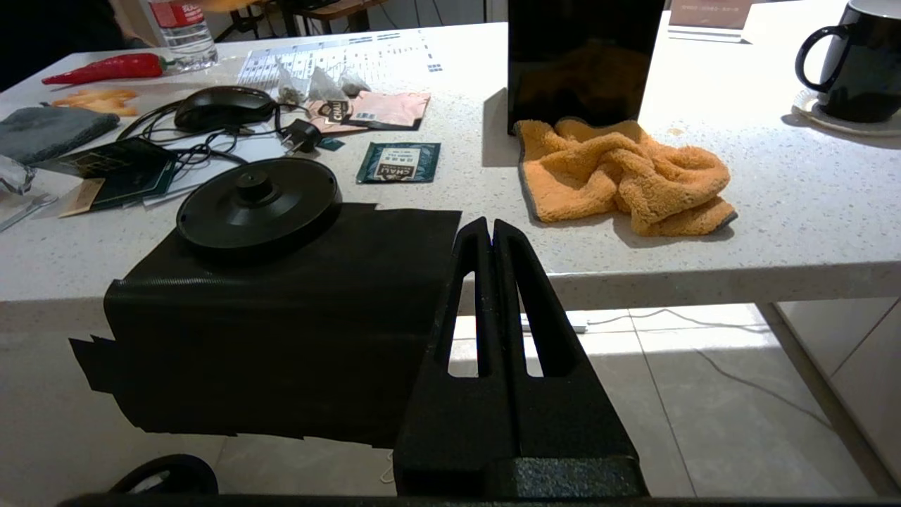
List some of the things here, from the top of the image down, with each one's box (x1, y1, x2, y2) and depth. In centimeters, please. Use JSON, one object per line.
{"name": "black mug", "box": [795, 0, 901, 123], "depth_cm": 42.9}
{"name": "plastic water bottle", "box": [148, 0, 218, 71], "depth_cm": 66.4}
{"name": "black box", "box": [508, 0, 664, 134], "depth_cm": 41.8}
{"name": "red chili pepper", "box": [42, 53, 168, 84], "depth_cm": 68.4}
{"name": "black computer mouse", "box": [174, 86, 277, 132], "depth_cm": 53.2}
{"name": "pink packet", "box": [343, 91, 430, 130], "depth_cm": 53.7}
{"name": "pink packet", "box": [305, 101, 367, 134], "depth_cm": 52.4}
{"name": "gray cloth", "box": [0, 107, 119, 165], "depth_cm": 54.3}
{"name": "orange cloth", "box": [517, 120, 737, 236], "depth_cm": 39.1}
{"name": "green tea packet", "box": [357, 143, 441, 183], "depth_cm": 45.1}
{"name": "black round kettle base", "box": [177, 158, 341, 261], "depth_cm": 37.7}

